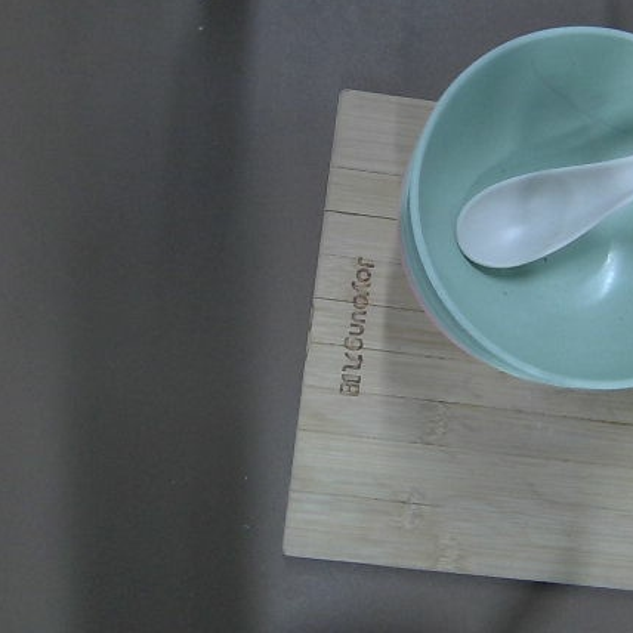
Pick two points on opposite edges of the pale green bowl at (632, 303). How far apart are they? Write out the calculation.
Real span ~ 13.4 cm
Edge pixels: (589, 28), (589, 386)
Apparent span = 386 - 28 = 358 px
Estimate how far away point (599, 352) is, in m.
0.27
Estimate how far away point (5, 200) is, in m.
0.35
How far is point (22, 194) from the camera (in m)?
0.35
